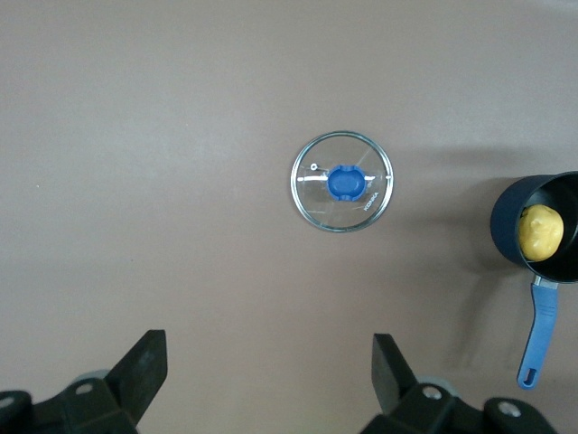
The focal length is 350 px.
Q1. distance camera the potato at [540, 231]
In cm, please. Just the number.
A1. 55

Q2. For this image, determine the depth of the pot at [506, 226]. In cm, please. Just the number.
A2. 55

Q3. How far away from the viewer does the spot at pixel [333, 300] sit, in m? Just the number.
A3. 0.62

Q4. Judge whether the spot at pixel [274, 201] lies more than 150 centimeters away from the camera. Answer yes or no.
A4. no

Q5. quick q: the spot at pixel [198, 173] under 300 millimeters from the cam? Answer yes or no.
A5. no

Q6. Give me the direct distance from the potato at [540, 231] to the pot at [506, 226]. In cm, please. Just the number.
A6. 6

